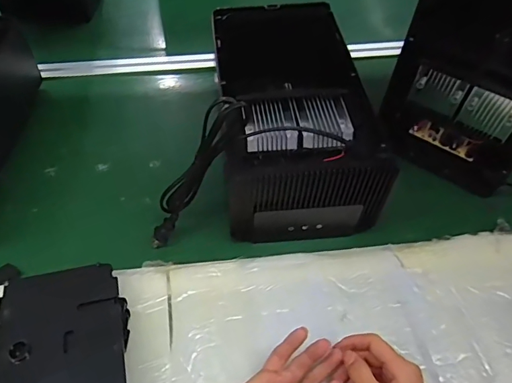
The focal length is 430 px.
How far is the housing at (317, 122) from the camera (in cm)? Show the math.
Edge pixels: (302, 3), (302, 240)
Physical size ≈ 34.1 cm
Apparent size = 240 − 3 = 237 px
Distance from the camera = focal length × physical size / apparent size = 430 × 34.1 / 237 = 61.9 cm
